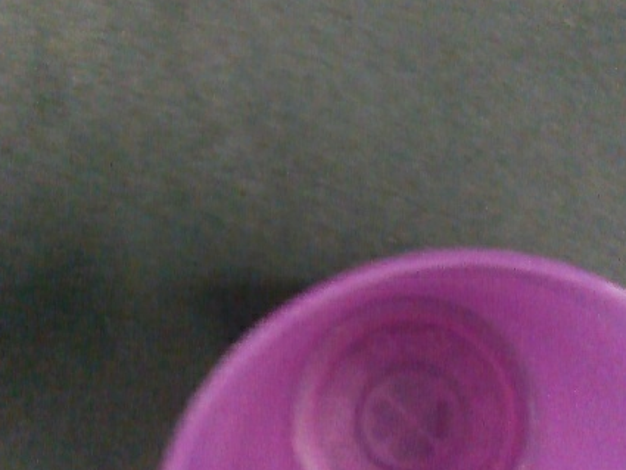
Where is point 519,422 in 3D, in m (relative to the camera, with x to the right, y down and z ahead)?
(0.043, 0.039, 0.190)

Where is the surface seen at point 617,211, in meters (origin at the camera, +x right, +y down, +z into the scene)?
(0.065, -0.005, 0.191)

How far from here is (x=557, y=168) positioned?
0.191 metres

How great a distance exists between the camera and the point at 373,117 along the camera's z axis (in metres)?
0.191

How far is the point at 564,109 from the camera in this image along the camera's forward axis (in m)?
0.190

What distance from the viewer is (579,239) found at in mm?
191

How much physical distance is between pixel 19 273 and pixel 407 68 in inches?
3.70

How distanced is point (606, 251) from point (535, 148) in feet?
0.087

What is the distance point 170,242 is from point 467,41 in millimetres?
77

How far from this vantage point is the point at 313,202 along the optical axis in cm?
19.2

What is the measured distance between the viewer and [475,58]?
7.51 inches

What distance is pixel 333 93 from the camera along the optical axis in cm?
19.2

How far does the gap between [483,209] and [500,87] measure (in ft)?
0.086

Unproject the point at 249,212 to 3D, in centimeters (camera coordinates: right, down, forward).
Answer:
(-1.4, -0.5, 19.3)

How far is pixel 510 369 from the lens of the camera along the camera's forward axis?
0.621ft

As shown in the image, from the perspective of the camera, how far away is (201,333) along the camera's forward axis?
19.3 centimetres

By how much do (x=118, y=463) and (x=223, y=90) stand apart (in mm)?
83

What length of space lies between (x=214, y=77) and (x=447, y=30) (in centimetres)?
5.1
